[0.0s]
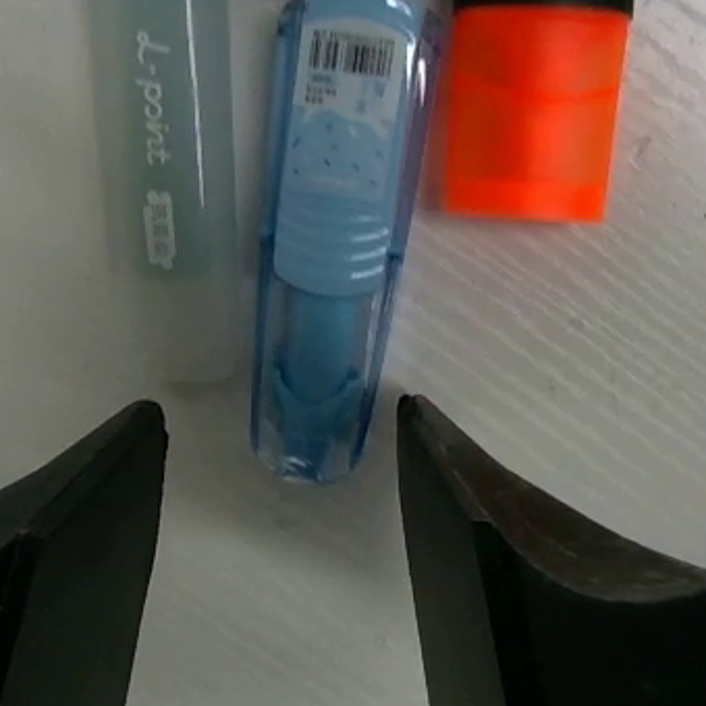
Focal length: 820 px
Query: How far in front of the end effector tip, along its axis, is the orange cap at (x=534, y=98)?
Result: Around 24 millimeters to go.
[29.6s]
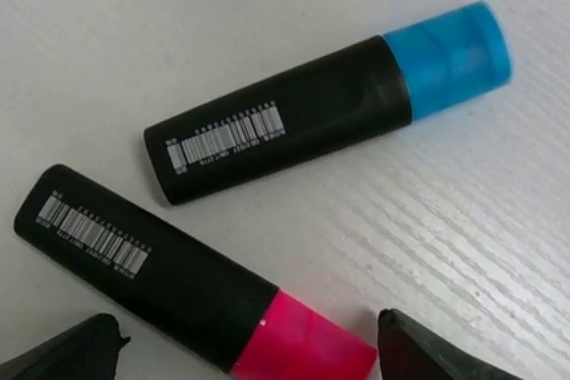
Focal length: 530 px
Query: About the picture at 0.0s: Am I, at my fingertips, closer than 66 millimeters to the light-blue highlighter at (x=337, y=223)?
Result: yes
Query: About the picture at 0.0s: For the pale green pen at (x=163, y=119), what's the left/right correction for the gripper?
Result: Maybe 19 millimeters to the left.
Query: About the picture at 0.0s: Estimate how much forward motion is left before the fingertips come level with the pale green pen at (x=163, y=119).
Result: Something like 31 millimeters.
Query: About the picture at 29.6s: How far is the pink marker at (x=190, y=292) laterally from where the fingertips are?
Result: My estimate is 15 millimeters to the left.
